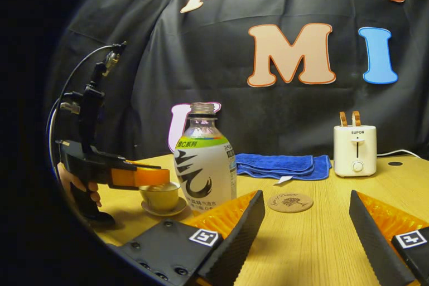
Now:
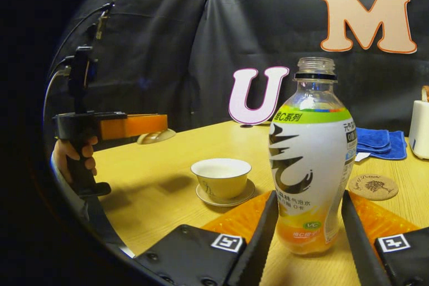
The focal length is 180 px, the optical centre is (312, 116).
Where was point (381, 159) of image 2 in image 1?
[303, 181]
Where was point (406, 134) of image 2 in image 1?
[331, 157]
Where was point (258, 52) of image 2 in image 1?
[194, 87]
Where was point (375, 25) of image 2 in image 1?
[297, 59]
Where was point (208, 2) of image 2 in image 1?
[154, 32]
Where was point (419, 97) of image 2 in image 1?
[339, 122]
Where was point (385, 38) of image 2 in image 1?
[305, 71]
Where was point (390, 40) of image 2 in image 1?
[311, 73]
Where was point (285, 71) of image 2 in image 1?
[216, 105]
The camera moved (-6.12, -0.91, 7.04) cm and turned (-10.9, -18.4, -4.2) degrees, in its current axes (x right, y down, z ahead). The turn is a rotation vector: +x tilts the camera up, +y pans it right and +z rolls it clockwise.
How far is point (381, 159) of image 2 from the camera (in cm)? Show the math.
Same point in image 1: (303, 181)
Lens distortion: too large to triangulate
Estimated depth: about 45.0 cm
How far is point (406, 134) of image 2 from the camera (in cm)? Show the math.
Same point in image 1: (331, 157)
Lens distortion: too large to triangulate
Estimated depth: about 66.2 cm
